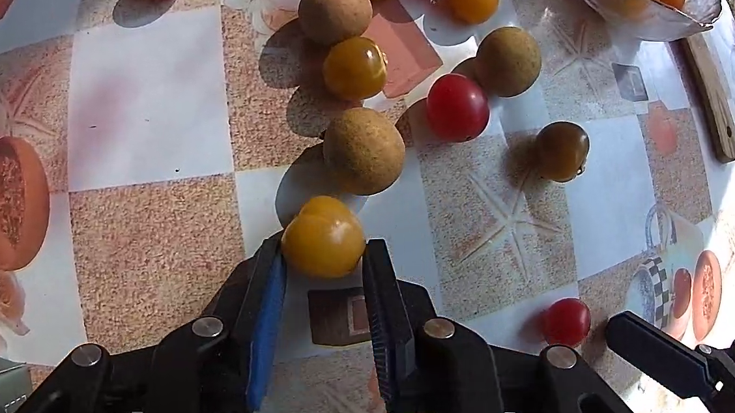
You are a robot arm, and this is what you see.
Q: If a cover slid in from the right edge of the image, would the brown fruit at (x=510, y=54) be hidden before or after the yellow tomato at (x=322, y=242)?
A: Before
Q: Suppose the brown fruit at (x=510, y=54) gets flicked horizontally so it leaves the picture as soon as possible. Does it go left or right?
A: Right
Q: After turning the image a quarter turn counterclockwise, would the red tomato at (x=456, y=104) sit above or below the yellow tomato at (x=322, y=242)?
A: Above
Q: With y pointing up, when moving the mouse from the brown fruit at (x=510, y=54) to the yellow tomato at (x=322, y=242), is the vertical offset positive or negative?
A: Negative
